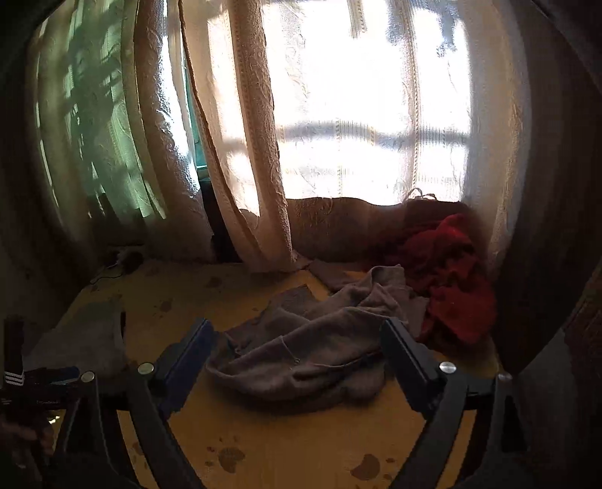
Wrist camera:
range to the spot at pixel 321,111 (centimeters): 36
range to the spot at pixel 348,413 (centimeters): 27
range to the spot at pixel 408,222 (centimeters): 48
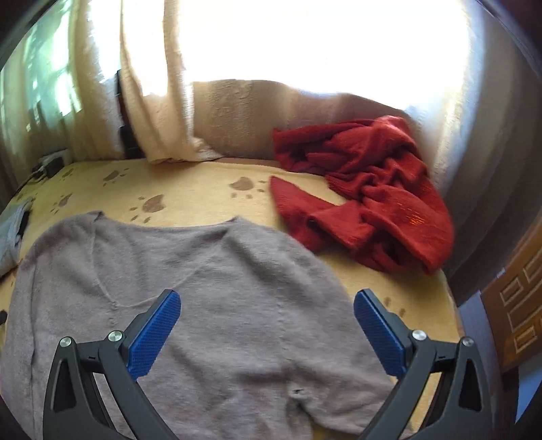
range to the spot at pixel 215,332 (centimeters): 16
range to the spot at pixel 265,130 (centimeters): 38
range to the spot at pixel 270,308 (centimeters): 18
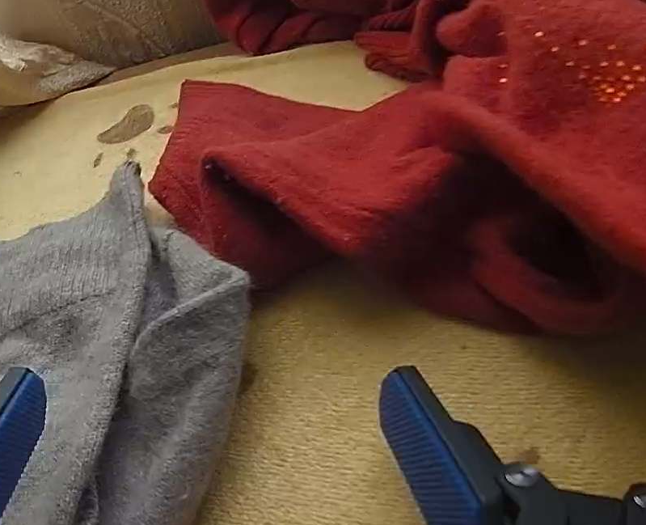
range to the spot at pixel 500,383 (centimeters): 14
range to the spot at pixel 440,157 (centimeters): 15
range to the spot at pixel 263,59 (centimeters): 29
